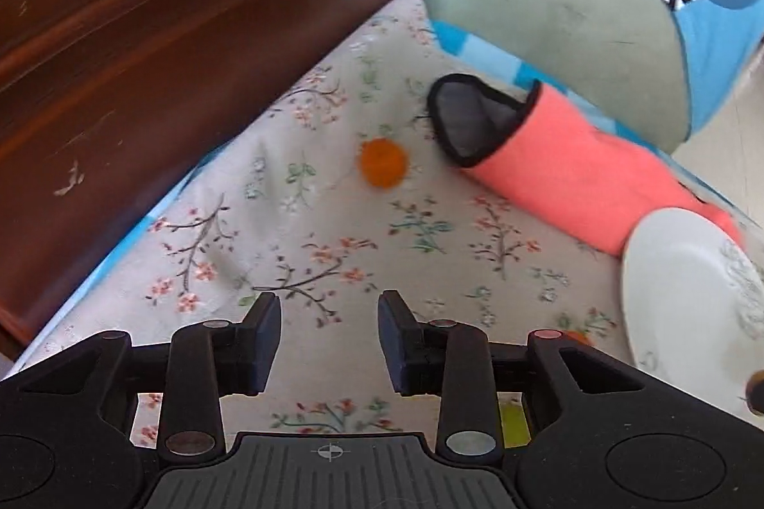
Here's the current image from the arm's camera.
For the flowered cloth at (283, 215) to get to the white plate at (700, 319), it must be dragged across the image to the right.
Relative to the small orange at (382, 160), the white plate at (700, 319) is on the right in the image.
With the camera unmoved, the horizontal direction the pink cloth at (572, 174) must move in to be centred is left.
